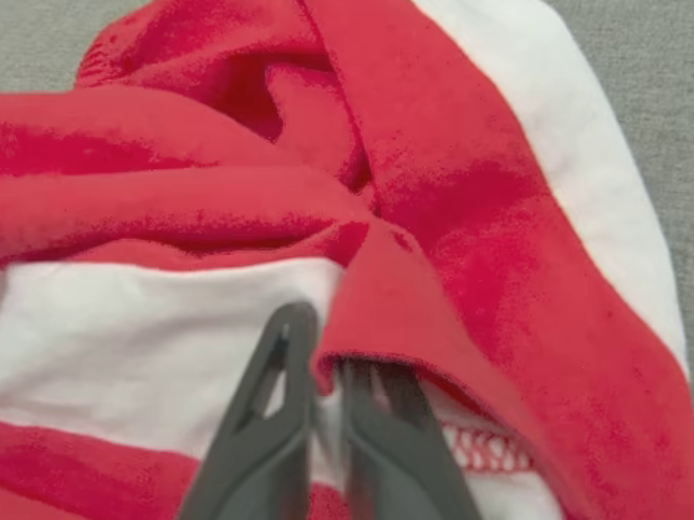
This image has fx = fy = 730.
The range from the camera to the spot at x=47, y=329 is 12.3 cm.
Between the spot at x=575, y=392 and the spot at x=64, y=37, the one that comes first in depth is the spot at x=575, y=392.
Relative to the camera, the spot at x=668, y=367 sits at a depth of 14.4 cm.
